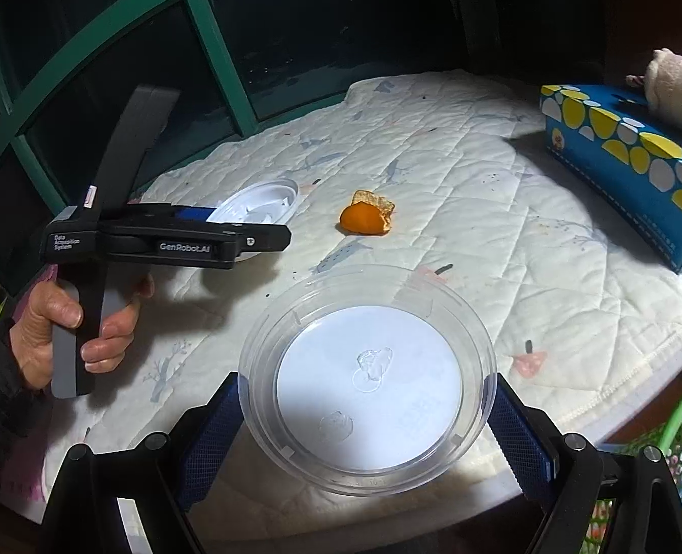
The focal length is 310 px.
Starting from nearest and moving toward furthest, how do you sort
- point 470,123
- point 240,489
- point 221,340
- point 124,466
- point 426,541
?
point 124,466 < point 426,541 < point 240,489 < point 221,340 < point 470,123

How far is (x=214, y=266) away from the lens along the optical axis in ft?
0.53

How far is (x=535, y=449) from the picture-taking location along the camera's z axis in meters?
0.06

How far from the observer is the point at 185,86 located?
1.849 feet

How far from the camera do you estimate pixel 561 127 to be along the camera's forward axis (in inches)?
9.35

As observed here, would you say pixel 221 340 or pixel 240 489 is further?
pixel 221 340

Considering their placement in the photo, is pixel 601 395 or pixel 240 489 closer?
pixel 601 395

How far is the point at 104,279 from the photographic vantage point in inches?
6.45

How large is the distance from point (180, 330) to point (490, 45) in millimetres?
886

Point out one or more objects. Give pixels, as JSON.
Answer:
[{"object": "clear lid", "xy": [368, 381]}]

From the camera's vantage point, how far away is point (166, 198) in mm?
545

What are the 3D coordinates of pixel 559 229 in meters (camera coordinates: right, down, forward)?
(0.179, -0.041, 0.210)

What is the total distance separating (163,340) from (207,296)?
0.06 metres

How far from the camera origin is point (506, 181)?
0.27 metres

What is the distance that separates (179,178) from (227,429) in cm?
65.9

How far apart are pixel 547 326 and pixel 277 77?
2.352 ft

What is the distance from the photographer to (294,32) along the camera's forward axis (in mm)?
534

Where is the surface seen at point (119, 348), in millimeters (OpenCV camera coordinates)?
(-162, 49, 182)
